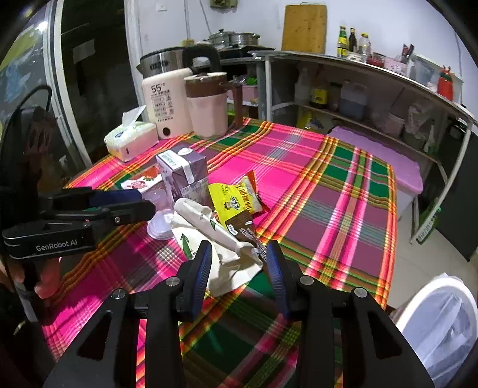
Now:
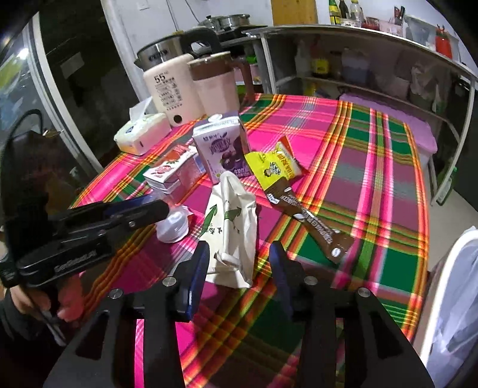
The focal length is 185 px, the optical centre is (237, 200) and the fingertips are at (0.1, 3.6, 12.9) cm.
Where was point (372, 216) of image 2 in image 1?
[331, 258]
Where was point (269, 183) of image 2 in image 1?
[228, 215]
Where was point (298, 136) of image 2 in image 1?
[274, 168]
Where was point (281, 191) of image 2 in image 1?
[242, 223]
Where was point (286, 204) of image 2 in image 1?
[243, 237]
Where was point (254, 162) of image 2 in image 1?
[217, 193]
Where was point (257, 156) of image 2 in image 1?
[220, 188]
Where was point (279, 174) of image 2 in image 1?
[238, 209]
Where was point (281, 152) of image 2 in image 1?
[244, 187]
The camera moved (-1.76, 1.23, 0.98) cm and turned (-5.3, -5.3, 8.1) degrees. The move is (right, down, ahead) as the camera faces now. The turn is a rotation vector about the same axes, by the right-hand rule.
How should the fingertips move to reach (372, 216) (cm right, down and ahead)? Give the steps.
Same point in image 1: (331, 258)
Lens distortion: too large to triangulate
Depth ≈ 13.9 cm
Right of the camera ≈ 12.7 cm
Down from the camera ≈ 1.5 cm
From the fingertips = (right, down, depth) - fingertips = (12.7, 1.5, 13.9) - (0.1, 3.6, 12.9) = (12.6, -2.1, 1.0) cm
Would the fingertips close on that exact spot? no
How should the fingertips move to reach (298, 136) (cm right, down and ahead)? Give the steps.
Same point in image 1: (274, 168)
Lens distortion: too large to triangulate
Depth ≈ 24.5 cm
Right of the camera ≈ 8.8 cm
Down from the camera ≈ -9.3 cm
From the fingertips = (right, down, depth) - fingertips = (8.8, -9.3, 24.5) - (0.1, 3.6, 12.9) = (8.7, -12.9, 11.6) cm
Would the fingertips close on that exact spot? no
